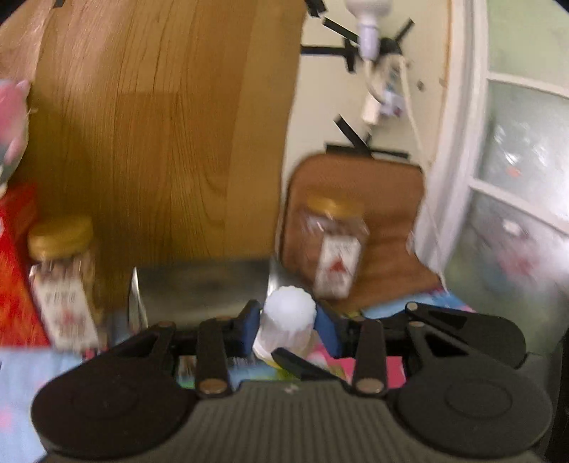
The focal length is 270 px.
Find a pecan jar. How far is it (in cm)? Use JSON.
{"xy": [334, 233], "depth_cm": 37.8}
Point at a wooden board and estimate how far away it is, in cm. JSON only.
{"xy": [159, 124], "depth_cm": 30.3}
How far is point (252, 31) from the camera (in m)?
0.291
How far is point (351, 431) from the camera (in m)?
0.043
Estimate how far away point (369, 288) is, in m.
0.474
